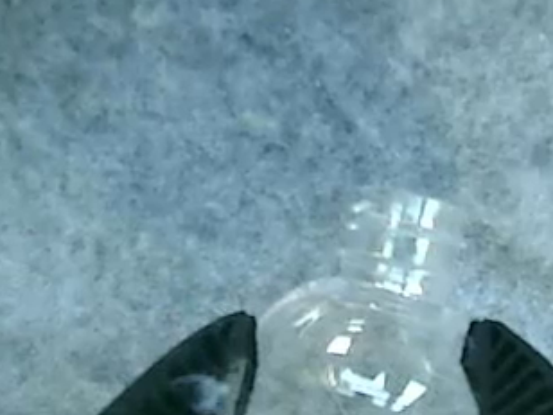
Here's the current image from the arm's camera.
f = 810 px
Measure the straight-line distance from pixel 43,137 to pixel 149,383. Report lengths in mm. Approx. 48 mm
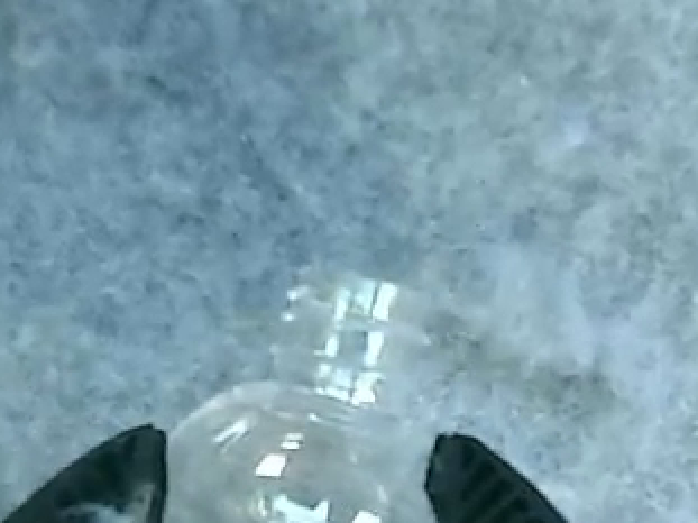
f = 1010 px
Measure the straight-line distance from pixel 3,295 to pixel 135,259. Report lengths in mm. Approx. 18 mm
